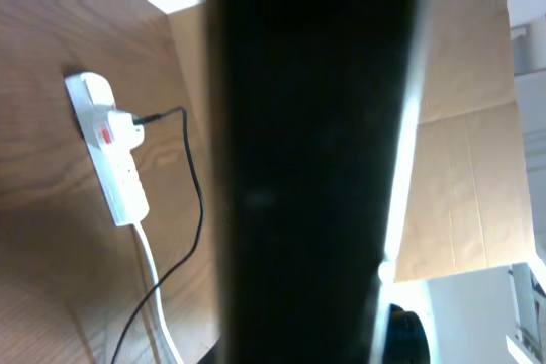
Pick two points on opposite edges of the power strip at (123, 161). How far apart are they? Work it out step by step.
True span ≈ 20.3 cm
Edges: (91, 71), (143, 217)
Span in pixels = √((143 - 91)² + (217 - 71)²) = 155 px
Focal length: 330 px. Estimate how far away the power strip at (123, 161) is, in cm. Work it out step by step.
Distance from the camera = focal length × true span / span in pixels = 330 × 20.3 / 155 = 43.2 cm
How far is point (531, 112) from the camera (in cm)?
272.2
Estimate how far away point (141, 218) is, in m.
0.466
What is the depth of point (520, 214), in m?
0.797
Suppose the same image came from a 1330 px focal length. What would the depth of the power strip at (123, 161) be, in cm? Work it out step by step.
Distance from the camera = focal length × true span / span in pixels = 1330 × 20.3 / 155 = 174.2 cm
